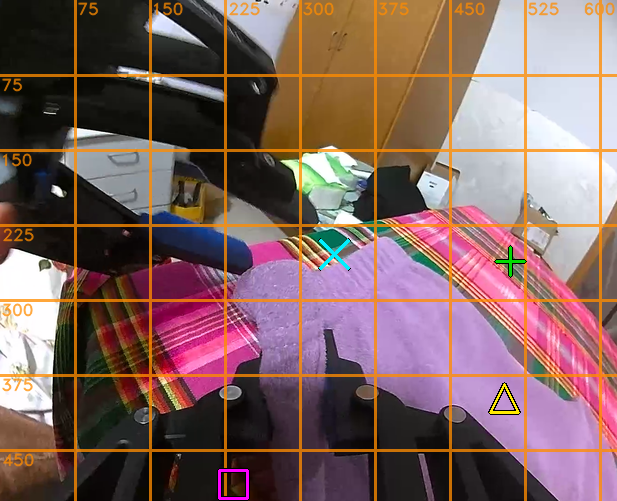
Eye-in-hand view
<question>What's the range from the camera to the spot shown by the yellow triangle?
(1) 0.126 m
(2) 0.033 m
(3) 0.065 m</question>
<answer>(1)</answer>
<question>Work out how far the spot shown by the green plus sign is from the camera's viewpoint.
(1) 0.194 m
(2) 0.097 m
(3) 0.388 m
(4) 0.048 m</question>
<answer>(3)</answer>
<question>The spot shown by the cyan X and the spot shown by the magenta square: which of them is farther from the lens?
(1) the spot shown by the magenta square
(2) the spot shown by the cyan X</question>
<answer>(2)</answer>
